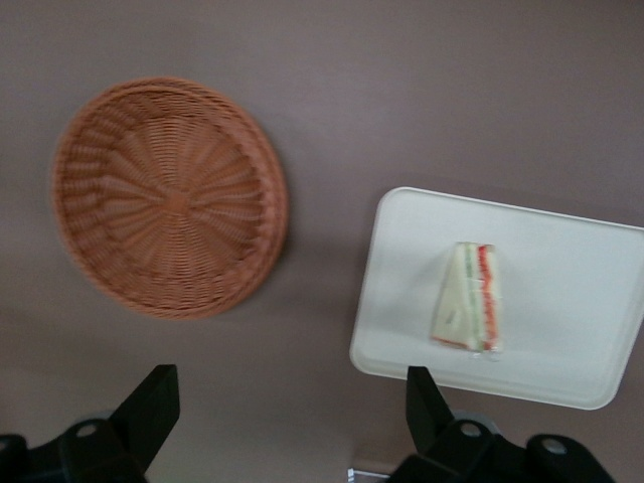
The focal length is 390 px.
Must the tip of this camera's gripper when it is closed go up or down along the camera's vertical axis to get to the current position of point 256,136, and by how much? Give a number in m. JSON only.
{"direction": "up", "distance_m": 0.179}

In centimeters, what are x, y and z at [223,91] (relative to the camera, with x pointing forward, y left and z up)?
(49.2, 12.8, 19.7)

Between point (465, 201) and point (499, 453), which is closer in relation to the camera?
point (499, 453)

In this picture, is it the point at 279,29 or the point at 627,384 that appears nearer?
the point at 279,29

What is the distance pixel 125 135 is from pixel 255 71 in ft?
0.604

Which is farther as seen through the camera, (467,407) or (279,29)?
(467,407)

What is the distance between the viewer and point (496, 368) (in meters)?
0.551

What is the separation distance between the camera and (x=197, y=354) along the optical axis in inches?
22.28

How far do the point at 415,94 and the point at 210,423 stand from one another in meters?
0.548

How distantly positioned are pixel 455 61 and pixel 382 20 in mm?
101

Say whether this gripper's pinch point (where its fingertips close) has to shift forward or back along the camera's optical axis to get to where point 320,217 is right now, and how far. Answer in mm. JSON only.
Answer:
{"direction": "forward", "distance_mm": 356}

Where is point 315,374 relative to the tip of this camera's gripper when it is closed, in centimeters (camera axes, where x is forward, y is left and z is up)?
(40.2, 0.1, -13.3)

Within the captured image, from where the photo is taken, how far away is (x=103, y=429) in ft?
0.347

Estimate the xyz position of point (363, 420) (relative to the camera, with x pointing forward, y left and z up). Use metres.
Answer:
(0.576, -0.058, -0.257)

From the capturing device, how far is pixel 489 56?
0.472 m

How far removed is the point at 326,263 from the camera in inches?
20.94

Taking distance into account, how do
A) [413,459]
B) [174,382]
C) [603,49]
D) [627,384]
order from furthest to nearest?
[627,384]
[603,49]
[174,382]
[413,459]

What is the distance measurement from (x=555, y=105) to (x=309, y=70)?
0.308 meters

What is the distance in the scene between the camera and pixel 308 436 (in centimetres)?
58.5

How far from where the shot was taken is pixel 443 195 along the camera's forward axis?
0.507 meters

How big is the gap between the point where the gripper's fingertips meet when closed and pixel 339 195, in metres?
0.371

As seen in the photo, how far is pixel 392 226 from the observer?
1.695 ft

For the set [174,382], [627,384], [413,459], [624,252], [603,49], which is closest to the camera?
[413,459]

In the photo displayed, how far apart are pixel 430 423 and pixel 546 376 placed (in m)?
0.537

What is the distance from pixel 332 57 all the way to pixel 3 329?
0.605 meters

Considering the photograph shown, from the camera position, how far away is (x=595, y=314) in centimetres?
53.0

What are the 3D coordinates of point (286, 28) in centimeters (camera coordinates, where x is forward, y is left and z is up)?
(47.6, 4.7, 26.7)
